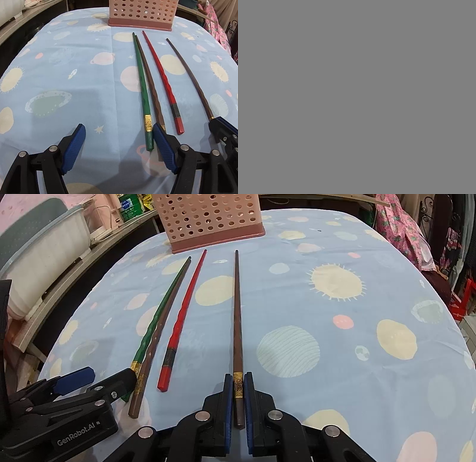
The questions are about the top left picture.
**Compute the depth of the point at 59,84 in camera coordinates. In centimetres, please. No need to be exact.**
15 centimetres

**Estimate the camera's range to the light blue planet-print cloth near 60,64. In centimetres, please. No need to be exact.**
18 centimetres

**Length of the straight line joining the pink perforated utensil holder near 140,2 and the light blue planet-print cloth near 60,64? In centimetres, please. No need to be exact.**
23 centimetres

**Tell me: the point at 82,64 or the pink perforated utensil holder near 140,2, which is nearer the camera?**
the point at 82,64

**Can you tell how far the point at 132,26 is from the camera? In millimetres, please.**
263 millimetres

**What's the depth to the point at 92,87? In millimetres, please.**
153 millimetres

